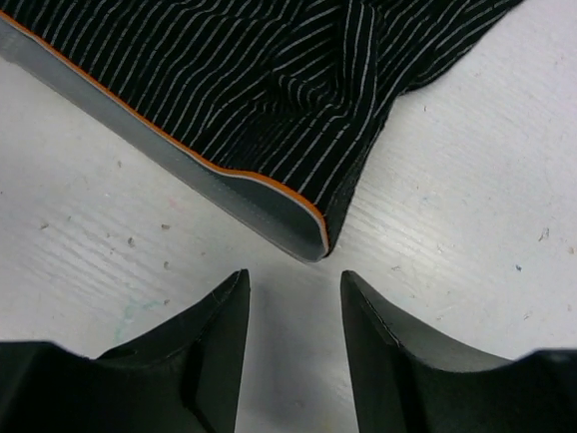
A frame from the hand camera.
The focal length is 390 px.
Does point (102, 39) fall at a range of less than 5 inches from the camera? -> nope
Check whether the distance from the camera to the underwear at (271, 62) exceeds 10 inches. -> nope
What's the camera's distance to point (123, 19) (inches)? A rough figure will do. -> 7 inches
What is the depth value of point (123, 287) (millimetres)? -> 167 millimetres
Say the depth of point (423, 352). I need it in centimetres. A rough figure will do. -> 8 centimetres
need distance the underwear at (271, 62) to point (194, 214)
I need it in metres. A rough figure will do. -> 0.07 metres
